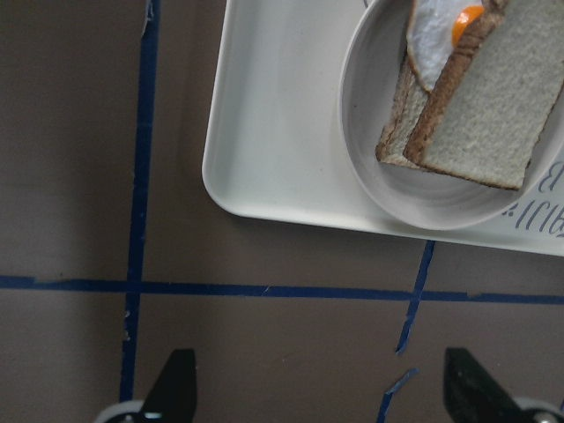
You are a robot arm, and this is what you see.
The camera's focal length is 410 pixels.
### How far should the end effector advance along its axis to be level with the bread at (477,131)?
12.5cm.

### In image terms, is the bread at (477,131) left of the end effector? Return a boolean.
False

### For pointing straight at the bread at (477,131), is the needed shift up or down in the camera frame?
Up.

